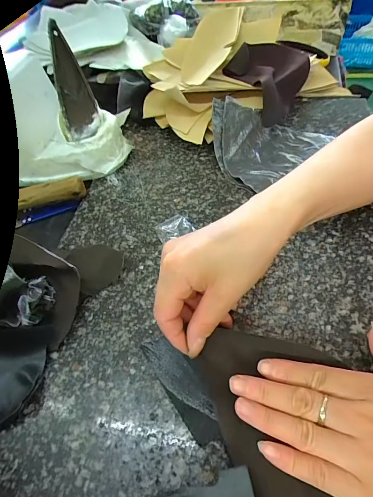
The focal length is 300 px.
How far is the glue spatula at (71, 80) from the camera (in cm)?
35.5
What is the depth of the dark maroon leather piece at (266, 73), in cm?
41.4
